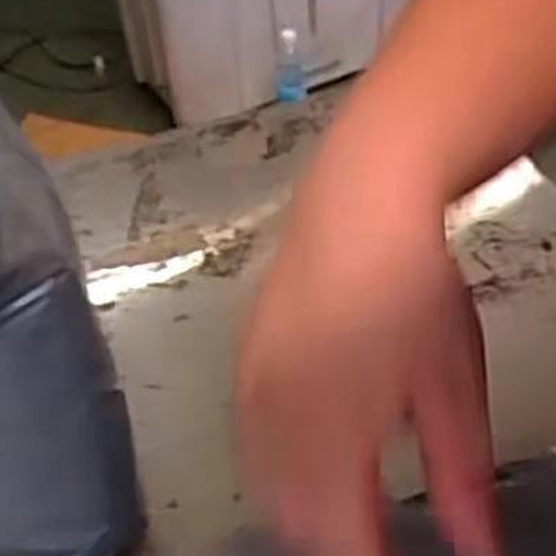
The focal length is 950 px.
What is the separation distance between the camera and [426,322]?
0.295m

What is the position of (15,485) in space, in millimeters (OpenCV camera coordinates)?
(-97, 77, 347)

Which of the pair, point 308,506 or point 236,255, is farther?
point 236,255

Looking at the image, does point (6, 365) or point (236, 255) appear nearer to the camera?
point (6, 365)

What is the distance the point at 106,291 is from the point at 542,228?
26.3 cm

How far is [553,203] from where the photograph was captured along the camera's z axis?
591 millimetres

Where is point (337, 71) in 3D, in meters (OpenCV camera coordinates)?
(0.165, -0.574, 2.678)

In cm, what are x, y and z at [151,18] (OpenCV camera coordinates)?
(-30.7, -62.9, 233.0)

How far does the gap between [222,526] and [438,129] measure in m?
0.207

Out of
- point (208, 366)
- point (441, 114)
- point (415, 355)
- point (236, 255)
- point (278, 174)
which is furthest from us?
point (278, 174)

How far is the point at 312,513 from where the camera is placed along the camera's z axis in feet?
1.006

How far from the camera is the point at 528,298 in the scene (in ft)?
1.731

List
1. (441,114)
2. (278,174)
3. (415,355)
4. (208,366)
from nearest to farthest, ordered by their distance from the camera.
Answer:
(415,355), (441,114), (208,366), (278,174)

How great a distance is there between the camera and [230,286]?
55.4 centimetres

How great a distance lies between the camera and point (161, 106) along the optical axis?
2565 millimetres

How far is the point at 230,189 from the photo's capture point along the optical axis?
634mm

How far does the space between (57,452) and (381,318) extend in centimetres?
13.6

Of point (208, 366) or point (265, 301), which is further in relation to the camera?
point (208, 366)

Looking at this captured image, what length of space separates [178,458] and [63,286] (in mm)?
168

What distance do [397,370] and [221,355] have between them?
0.234 meters

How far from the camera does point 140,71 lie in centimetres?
253.2

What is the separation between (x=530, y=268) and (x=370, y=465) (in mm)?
282

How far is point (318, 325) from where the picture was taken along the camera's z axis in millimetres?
297
